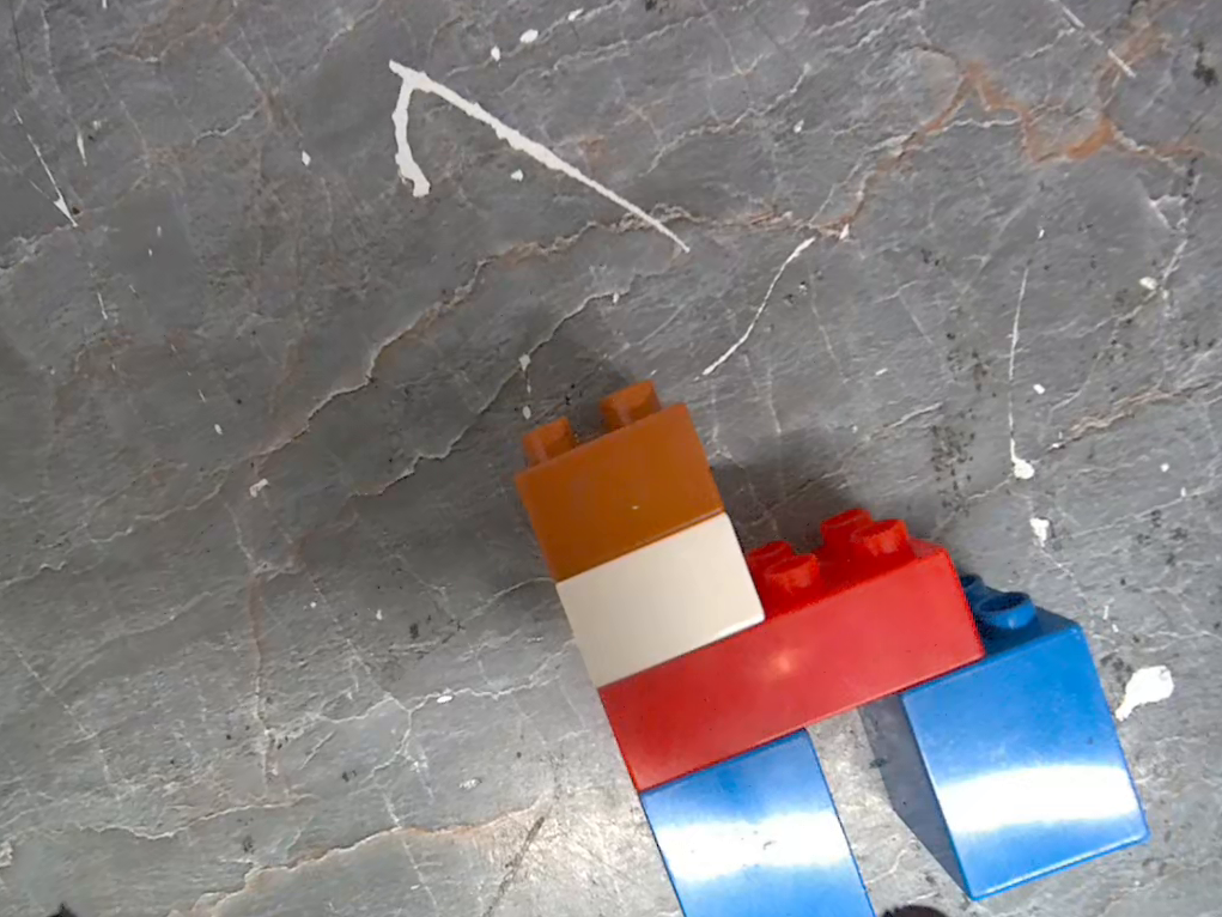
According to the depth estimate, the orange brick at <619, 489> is 5 inches from the camera.
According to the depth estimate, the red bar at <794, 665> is 5 inches from the camera.
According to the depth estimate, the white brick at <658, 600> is 5 inches from the camera.
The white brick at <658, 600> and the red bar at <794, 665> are 1 inch apart.
